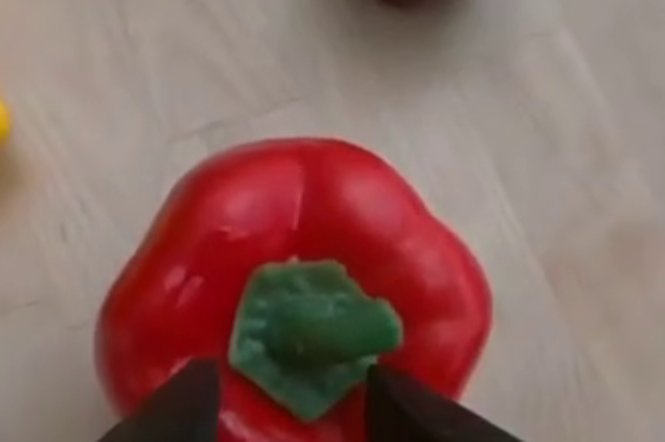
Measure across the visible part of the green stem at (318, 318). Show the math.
Real span ≈ 2.5 cm
Edges: (261, 388), (351, 278)
Span in pixels = √((351 - 261)² + (388 - 278)²) = 142 px
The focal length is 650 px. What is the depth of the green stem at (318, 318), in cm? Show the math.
Distance from the camera = focal length × real span / span in pixels = 650 × 2.5 / 142 = 11.4 cm
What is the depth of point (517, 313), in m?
0.196
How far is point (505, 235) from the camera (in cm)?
20.1
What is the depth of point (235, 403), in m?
0.113
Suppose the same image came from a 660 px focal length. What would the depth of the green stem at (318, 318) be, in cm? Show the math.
Distance from the camera = focal length × real span / span in pixels = 660 × 2.5 / 142 = 11.6 cm
